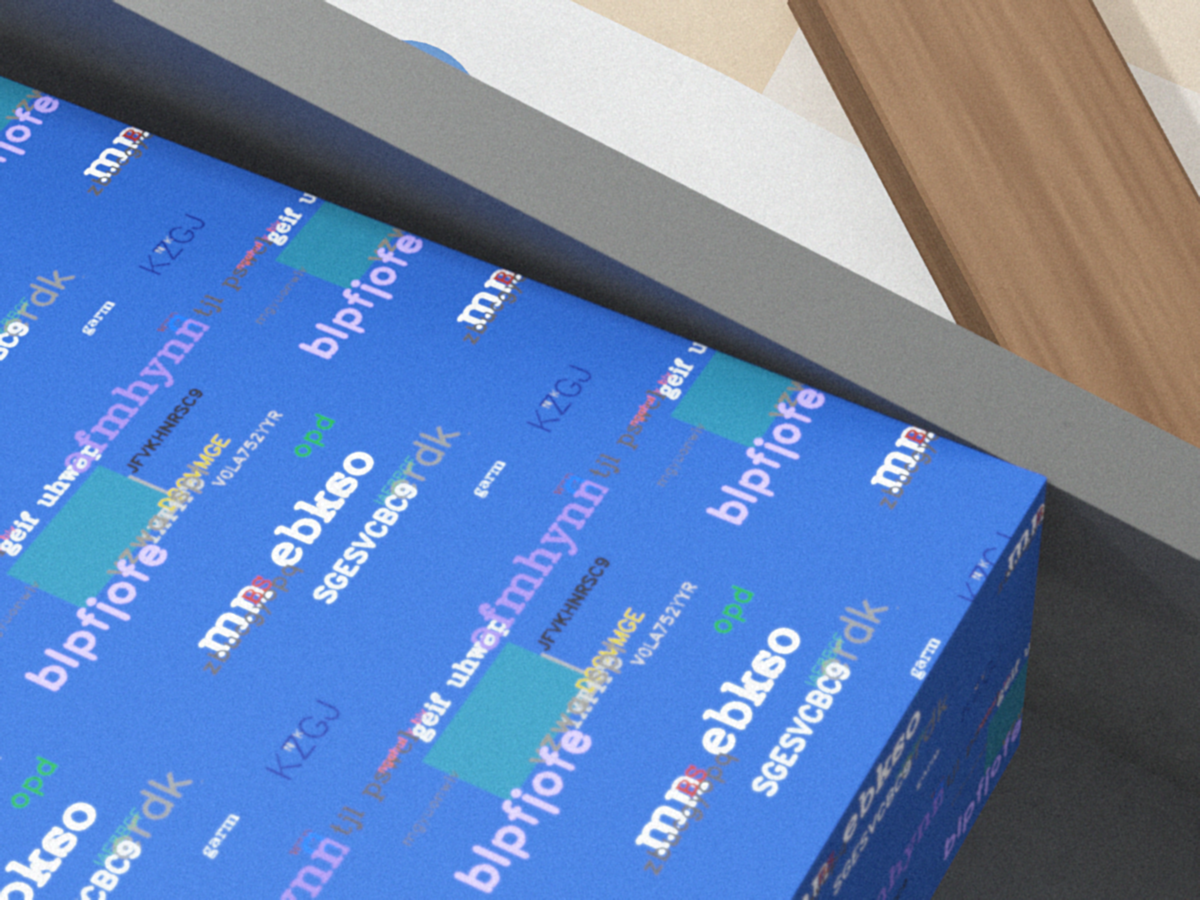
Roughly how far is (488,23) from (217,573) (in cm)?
21.2

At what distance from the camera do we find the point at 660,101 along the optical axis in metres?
0.535

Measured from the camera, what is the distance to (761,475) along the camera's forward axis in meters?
0.351

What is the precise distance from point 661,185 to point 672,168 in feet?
0.585

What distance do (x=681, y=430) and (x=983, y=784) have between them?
61mm

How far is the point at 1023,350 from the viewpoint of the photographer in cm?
50.2

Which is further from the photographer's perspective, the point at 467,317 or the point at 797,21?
the point at 797,21

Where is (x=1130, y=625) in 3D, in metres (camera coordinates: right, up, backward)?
(0.069, -0.023, -0.403)

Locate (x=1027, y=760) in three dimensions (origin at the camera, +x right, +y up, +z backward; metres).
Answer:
(0.070, -0.051, -0.511)

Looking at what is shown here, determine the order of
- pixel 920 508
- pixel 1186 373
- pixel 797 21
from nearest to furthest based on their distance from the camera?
pixel 920 508 → pixel 1186 373 → pixel 797 21

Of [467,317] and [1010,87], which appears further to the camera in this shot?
[1010,87]

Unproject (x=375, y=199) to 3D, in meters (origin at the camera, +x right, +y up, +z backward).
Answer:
(-0.028, 0.031, -0.390)

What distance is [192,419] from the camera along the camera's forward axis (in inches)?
14.16

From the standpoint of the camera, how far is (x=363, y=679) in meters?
0.334

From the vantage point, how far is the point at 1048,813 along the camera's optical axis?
510 millimetres

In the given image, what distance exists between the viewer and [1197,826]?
0.510 m

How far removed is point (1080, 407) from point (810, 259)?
0.035 m

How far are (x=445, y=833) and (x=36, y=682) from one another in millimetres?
49

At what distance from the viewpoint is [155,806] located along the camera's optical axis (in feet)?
1.065

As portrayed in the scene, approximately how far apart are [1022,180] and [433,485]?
0.605 ft

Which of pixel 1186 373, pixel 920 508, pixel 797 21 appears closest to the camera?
pixel 920 508

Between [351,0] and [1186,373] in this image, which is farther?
[351,0]

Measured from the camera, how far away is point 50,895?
1.044 feet
